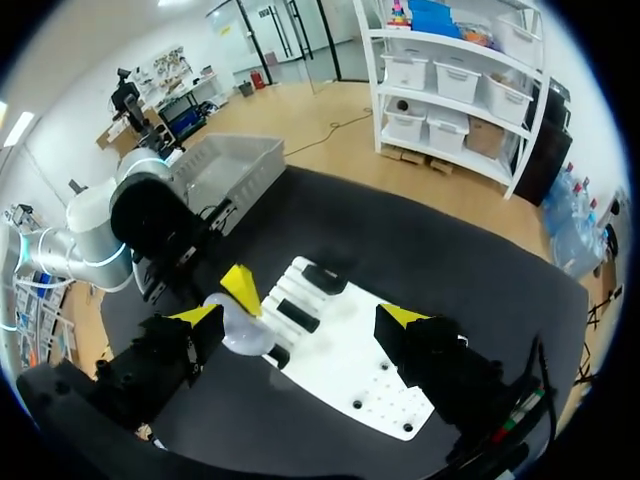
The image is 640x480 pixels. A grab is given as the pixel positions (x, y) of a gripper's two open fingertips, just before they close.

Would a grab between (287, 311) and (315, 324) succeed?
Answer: No

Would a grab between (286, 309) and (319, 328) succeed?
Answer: No

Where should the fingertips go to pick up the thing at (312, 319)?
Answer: [[292, 330], [310, 306]]

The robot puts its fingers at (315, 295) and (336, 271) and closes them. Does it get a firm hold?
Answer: Yes

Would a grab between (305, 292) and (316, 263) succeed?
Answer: Yes

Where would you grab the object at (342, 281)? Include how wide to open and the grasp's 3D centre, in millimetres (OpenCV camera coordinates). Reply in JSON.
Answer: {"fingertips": [[316, 297], [334, 270]], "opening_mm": 49, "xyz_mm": [27, 72, 292]}

